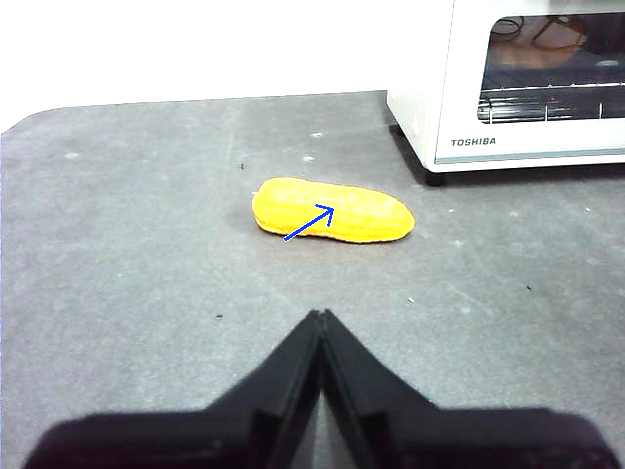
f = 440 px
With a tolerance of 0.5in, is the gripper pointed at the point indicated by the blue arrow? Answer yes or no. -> no
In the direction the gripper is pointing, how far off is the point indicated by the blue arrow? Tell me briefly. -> Around 9.2in to go.
